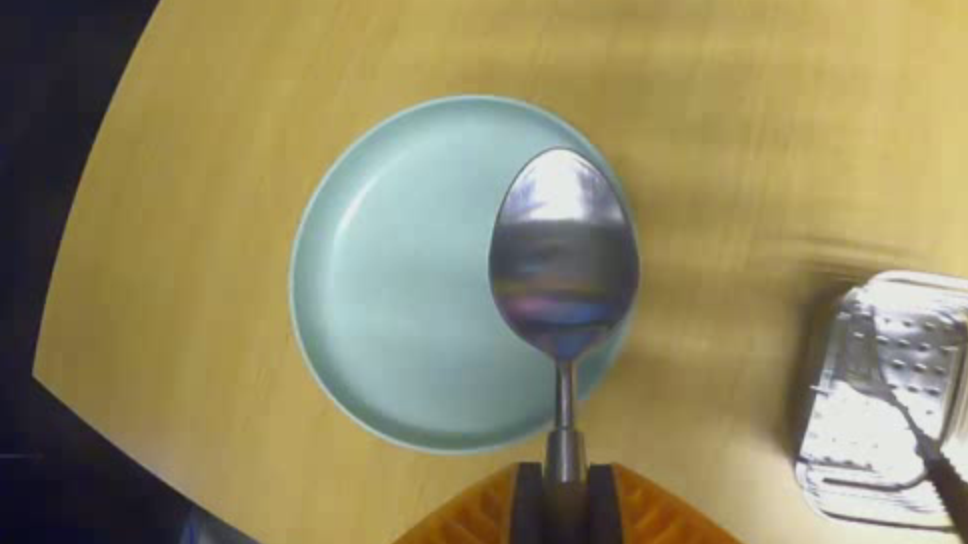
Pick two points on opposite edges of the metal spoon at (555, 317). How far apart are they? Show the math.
Actual size ≈ 3.0 cm
Edge pixels: (513, 330), (634, 295)
Size in the image = √((634 - 513)² + (330 - 295)²) = 126 px
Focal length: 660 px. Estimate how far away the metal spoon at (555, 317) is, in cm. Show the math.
Distance from the camera = focal length × actual size / size in the image = 660 × 3.0 / 126 = 15.7 cm
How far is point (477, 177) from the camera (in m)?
0.36
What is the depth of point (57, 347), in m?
0.44
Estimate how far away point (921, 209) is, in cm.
29.5
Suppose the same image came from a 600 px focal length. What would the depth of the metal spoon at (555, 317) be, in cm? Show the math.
Distance from the camera = focal length × actual size / size in the image = 600 × 3.0 / 126 = 14.3 cm
